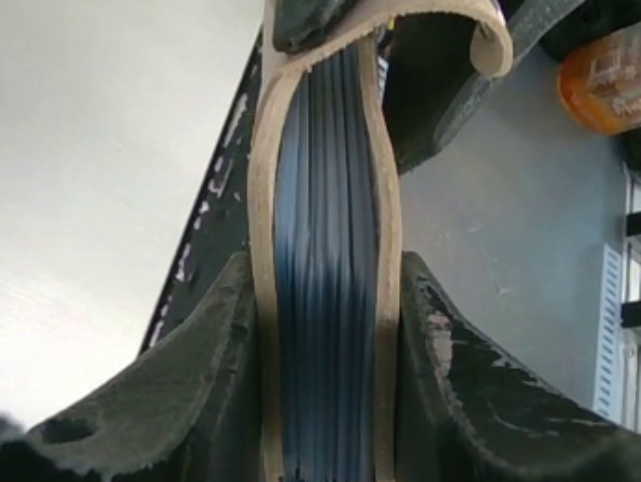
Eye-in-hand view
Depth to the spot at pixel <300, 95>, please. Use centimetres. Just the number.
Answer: 13.8
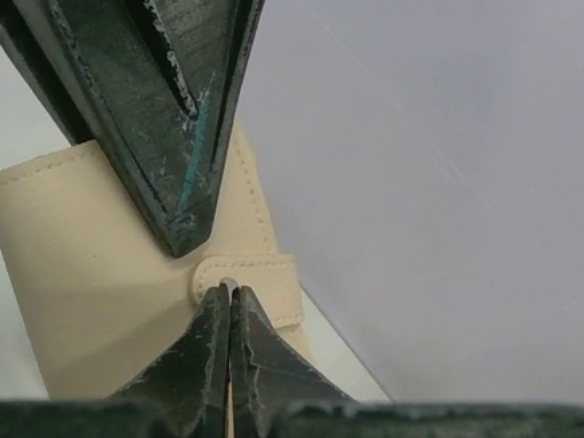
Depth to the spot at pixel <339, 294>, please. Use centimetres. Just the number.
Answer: 77.2
